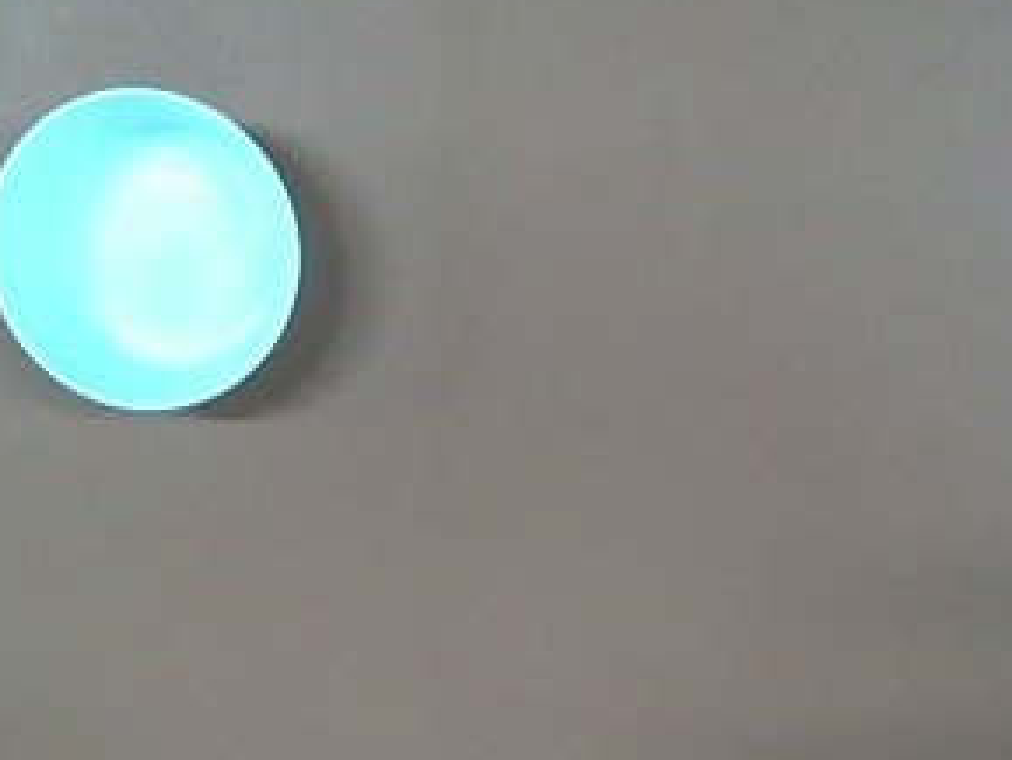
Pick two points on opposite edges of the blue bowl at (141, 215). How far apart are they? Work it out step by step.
Actual span ≈ 12.1 cm
Edges: (143, 89), (143, 408)
Span in the image = 408 - 89 = 319 px
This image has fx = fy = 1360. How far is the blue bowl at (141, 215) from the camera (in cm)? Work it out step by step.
Distance = focal length * actual span / span in the image = 1360 * 12.1 / 319 = 51.6 cm
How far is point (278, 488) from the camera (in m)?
0.571
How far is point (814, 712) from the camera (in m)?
0.587
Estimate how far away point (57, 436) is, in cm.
56.8
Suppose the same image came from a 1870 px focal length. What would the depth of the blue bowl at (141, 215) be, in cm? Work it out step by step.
Distance = focal length * actual span / span in the image = 1870 * 12.1 / 319 = 70.9 cm
